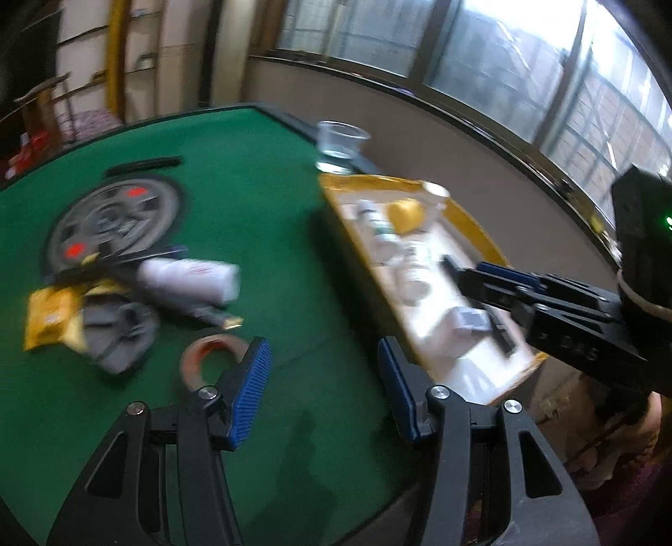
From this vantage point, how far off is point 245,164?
Roughly 37.2 centimetres.
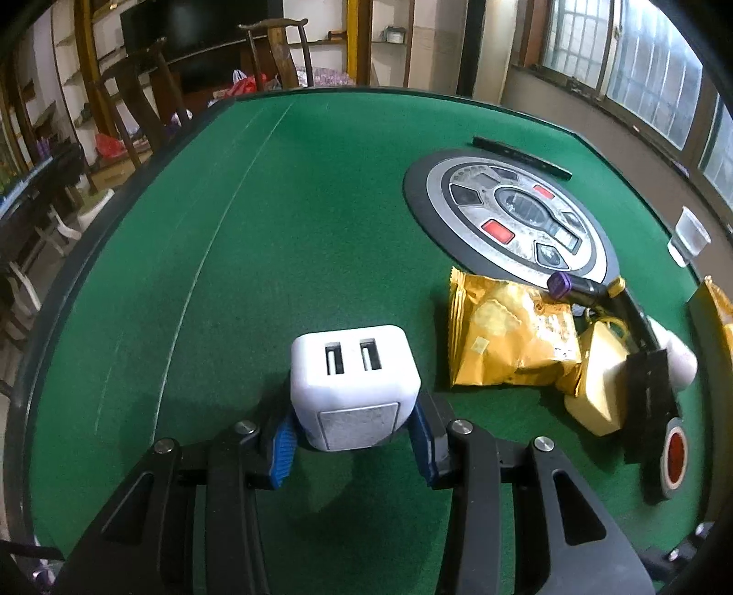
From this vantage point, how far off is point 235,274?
Roughly 15.5 centimetres.
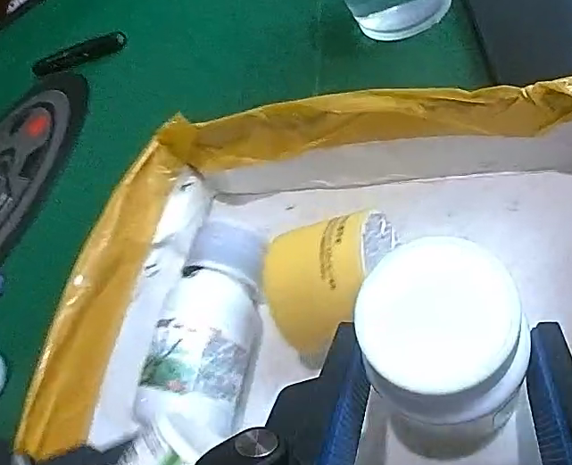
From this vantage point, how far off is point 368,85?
Roughly 26.1 centimetres.
